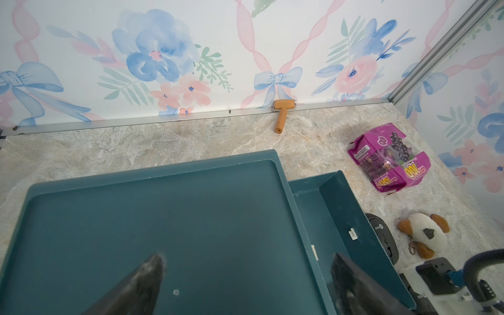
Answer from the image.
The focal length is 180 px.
Straight-line range from the fingertips to the black mouse: 388 mm.
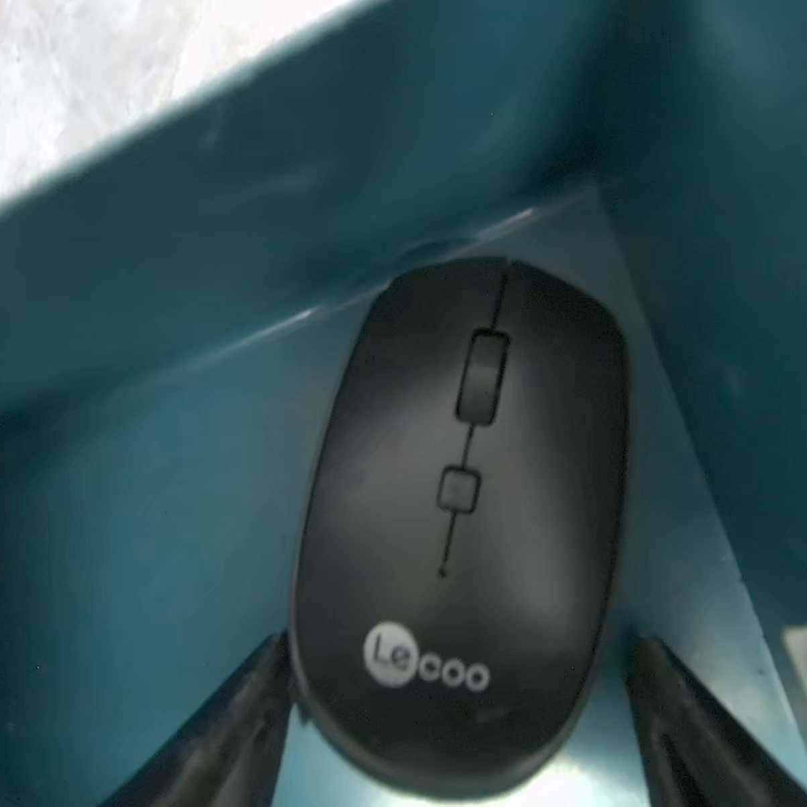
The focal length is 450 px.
Straight-line range from the fingertips to the black mouse: 28 mm.
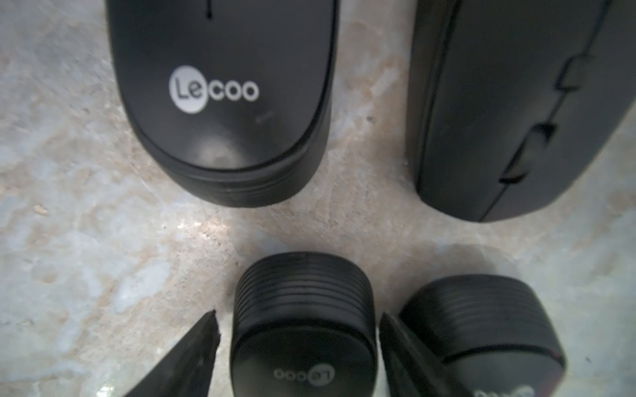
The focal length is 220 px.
Straight-line range from the fingertips to the black mouse at (224, 69): 92 mm.
